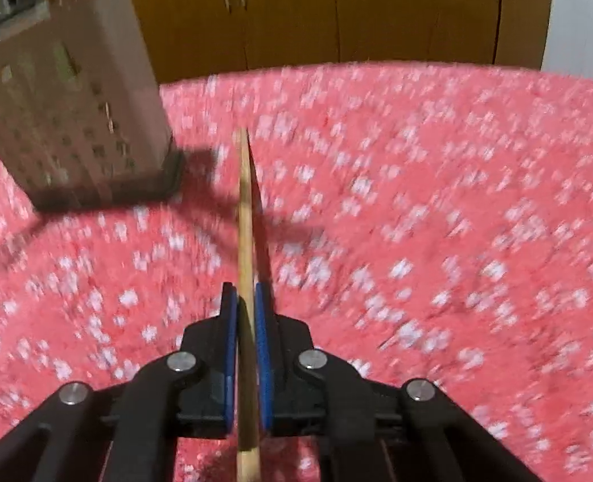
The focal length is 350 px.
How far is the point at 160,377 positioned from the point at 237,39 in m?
1.36

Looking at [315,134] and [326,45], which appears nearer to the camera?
[315,134]

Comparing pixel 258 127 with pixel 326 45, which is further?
pixel 326 45

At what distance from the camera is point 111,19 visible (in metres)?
0.13

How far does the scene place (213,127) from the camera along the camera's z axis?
27.2 centimetres

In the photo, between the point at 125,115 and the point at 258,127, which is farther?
the point at 258,127

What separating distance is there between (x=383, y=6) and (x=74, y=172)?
135.7 centimetres

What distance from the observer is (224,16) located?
1075mm

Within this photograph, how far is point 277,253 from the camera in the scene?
7.45 inches

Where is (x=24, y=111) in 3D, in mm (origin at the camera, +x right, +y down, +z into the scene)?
(-161, -75, 152)

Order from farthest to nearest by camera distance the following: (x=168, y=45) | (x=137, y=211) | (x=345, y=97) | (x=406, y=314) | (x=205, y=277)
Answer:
(x=168, y=45) > (x=345, y=97) > (x=137, y=211) > (x=205, y=277) > (x=406, y=314)

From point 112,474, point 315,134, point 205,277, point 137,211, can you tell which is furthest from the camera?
point 315,134

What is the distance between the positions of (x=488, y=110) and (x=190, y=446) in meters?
0.34

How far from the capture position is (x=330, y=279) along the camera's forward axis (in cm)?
17.7

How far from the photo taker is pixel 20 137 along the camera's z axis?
0.17 meters

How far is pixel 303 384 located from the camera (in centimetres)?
7.8

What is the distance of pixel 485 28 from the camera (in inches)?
47.06

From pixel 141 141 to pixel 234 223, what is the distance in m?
0.07

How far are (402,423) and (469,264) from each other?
130 mm

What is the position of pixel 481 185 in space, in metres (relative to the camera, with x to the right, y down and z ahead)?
(0.127, -0.034, 0.213)

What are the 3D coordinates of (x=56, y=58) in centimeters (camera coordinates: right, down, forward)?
(-12.2, -9.4, 13.1)

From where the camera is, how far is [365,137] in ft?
0.82

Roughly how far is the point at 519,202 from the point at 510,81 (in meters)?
0.21
